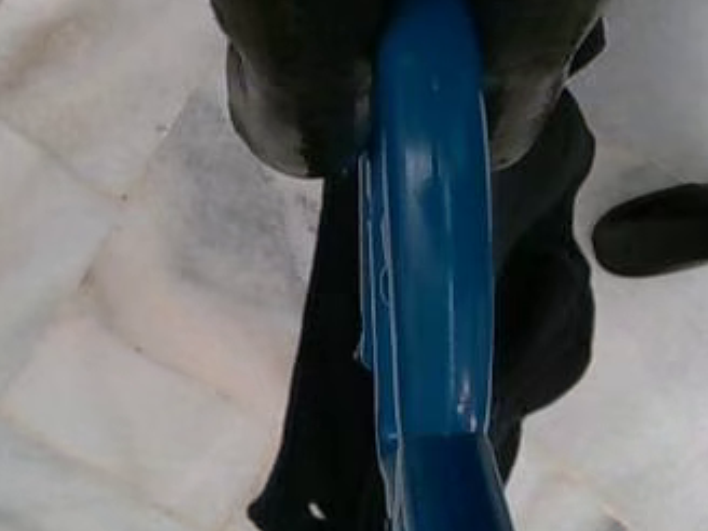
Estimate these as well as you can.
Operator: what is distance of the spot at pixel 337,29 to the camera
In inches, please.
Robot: 2.6
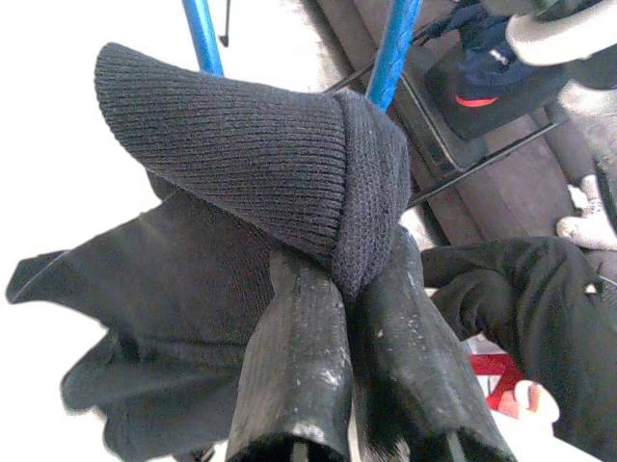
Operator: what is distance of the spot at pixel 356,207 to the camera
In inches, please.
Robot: 2.8
